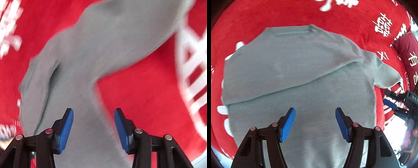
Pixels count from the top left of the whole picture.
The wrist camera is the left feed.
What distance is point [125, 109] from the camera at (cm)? 18.1 centimeters
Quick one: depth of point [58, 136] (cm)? 7.2 centimeters
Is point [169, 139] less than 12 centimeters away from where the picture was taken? yes
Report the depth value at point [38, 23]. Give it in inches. 8.6 inches
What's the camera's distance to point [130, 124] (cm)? 8.9 centimeters
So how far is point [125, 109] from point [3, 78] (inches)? 17.6 inches
